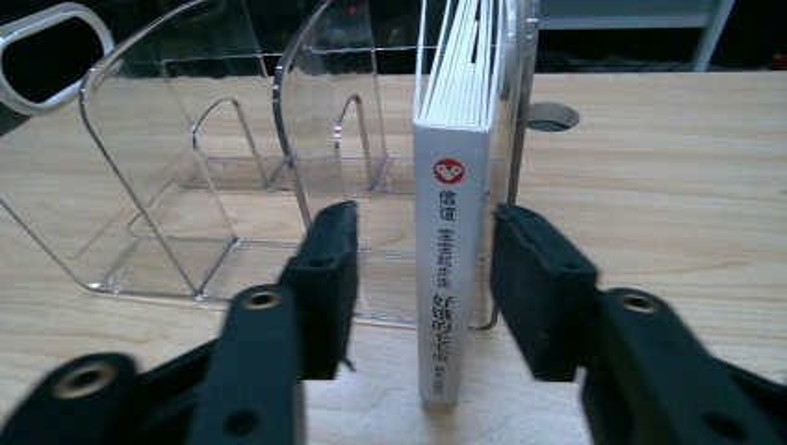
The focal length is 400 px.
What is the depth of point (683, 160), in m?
0.27
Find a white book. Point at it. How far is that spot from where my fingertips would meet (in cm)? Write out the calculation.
Where the fingertips would meet: at (424, 253), depth ≈ 11.2 cm
White book: at (446, 151), depth ≈ 9.0 cm
Ahead = object depth - fingertip depth = 9.0 - 11.2 = -2.2 cm
Right of the fingertips ≈ 0.3 cm
Down from the fingertips ≈ -2.4 cm
Distance = √(ahead² + right² + down²) = √((-2.2)² + 0.3² + (-2.4)²) = 3.3 cm
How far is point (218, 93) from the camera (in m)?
0.23
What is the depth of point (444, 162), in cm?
8.7
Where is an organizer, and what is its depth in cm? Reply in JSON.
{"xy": [171, 214], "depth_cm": 19.7}
